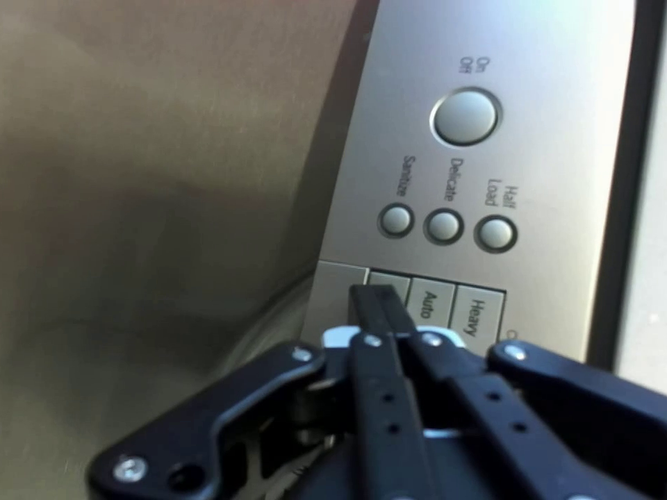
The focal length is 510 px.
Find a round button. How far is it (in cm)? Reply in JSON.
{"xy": [497, 233], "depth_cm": 17.1}
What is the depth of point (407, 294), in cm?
17.8
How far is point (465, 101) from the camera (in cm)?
18.7
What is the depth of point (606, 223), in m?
0.162
